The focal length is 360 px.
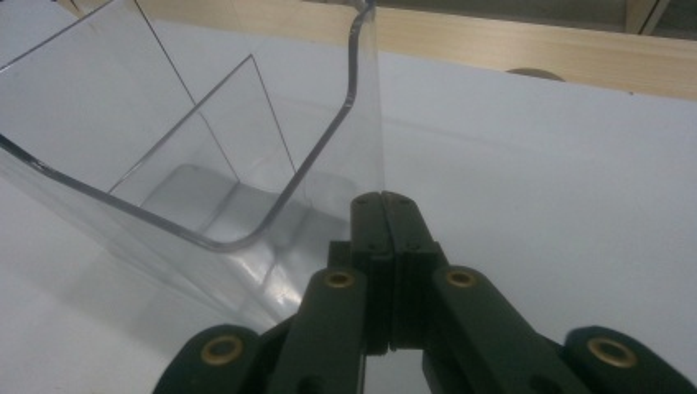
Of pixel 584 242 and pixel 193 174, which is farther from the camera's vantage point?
pixel 193 174

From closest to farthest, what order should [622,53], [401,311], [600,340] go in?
[600,340] → [401,311] → [622,53]

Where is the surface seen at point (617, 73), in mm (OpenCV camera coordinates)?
(179, -82, 235)

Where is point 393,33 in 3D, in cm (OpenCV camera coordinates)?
(3.9, -13.8, 30.1)

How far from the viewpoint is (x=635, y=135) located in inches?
6.95

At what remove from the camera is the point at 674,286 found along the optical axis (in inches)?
5.18

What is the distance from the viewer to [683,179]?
0.518ft

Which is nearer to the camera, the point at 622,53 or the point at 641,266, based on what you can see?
the point at 641,266

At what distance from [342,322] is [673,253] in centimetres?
15.2

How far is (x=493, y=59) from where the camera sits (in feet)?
0.861

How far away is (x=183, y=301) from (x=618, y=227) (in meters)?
0.187

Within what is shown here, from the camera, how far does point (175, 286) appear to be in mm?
157

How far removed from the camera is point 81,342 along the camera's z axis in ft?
0.485

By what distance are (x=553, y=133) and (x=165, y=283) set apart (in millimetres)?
203

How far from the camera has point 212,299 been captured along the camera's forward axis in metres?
0.148

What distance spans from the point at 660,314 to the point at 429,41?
0.235 metres

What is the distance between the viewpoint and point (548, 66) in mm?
249
